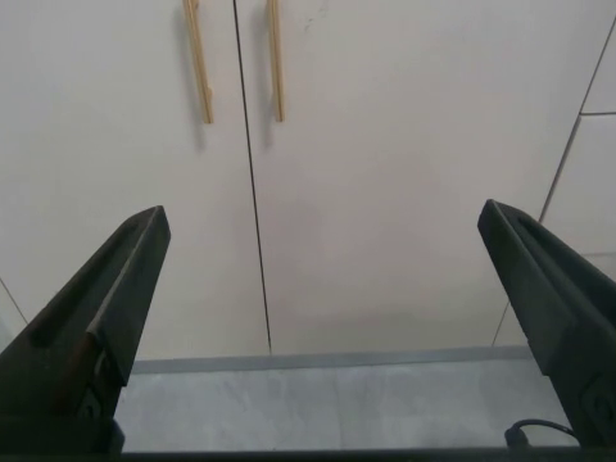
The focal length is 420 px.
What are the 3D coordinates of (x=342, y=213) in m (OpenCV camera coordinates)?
(0.044, -0.024, 0.586)

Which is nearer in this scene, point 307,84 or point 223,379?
point 307,84

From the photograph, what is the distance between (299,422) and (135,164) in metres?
0.539

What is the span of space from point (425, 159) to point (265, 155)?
0.206 m

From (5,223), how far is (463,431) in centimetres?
81.9

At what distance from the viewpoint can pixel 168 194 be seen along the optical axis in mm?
552

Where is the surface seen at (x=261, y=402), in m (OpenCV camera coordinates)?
(-0.093, 0.327, 0.793)

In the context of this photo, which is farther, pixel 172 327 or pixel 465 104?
pixel 172 327

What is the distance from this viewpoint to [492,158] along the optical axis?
21.70 inches

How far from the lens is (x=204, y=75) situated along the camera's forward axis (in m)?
0.441

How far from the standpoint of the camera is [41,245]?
23.24 inches

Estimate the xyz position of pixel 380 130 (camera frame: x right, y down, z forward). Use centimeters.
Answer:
(8.6, -12.3, 51.8)

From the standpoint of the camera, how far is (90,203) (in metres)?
0.553

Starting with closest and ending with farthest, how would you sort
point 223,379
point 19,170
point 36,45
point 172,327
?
point 36,45, point 19,170, point 172,327, point 223,379

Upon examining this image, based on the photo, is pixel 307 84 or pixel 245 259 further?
pixel 245 259

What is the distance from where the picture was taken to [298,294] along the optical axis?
2.209 feet

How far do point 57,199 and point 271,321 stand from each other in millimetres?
371

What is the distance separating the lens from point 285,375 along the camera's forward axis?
0.839 metres

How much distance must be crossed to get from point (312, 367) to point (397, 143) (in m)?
0.512

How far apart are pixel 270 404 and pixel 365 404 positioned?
0.180 metres

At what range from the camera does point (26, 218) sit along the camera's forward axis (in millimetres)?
563

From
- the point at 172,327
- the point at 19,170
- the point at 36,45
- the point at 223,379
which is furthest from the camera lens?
the point at 223,379

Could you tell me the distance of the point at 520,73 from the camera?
49.0cm
